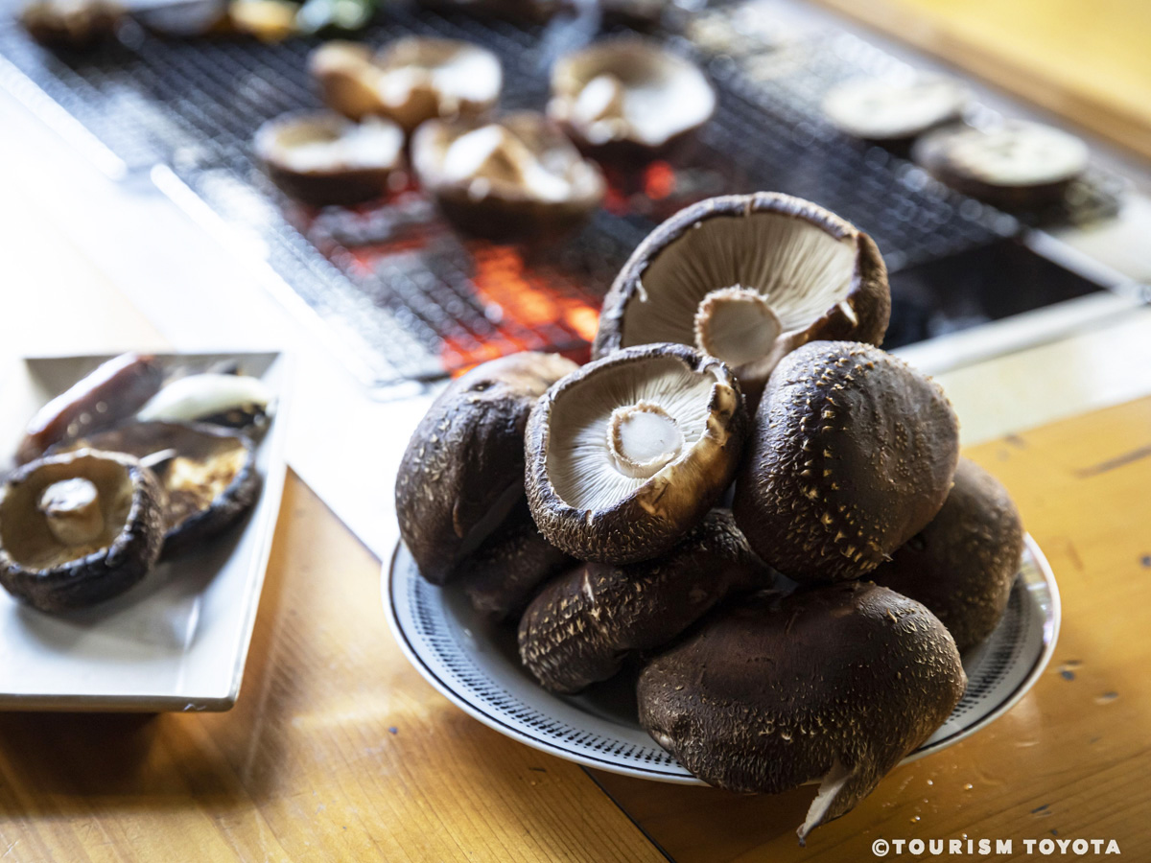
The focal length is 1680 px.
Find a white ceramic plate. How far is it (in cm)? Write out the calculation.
Position in the image: (612, 702)
Opposite edges: (424, 674), (1045, 665)
Apparent size = √((1045 − 424)² + (674 − 665)²) = 621 px
Real size ≈ 20.9 cm
Distance = focal length × real size ÷ apparent size = 1680 × 20.9 ÷ 621 = 56.5 cm
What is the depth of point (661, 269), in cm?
59.1
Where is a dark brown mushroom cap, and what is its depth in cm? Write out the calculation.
Position in the image: (804, 692)
Opposite edges: (640, 720), (962, 667)
Apparent size = √((962 − 640)² + (720 − 667)²) = 326 px
Real size ≈ 10.0 cm
Distance = focal length × real size ÷ apparent size = 1680 × 10.0 ÷ 326 = 51.5 cm
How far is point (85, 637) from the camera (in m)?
0.616
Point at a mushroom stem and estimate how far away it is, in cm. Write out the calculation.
Position in the image: (736, 326)
Opposite edges: (695, 314), (778, 338)
Apparent size = √((778 − 695)² + (338 − 314)²) = 86 px
Real size ≈ 3.0 cm
Distance = focal length × real size ÷ apparent size = 1680 × 3.0 ÷ 86 = 58.6 cm
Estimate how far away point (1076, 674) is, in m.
0.623
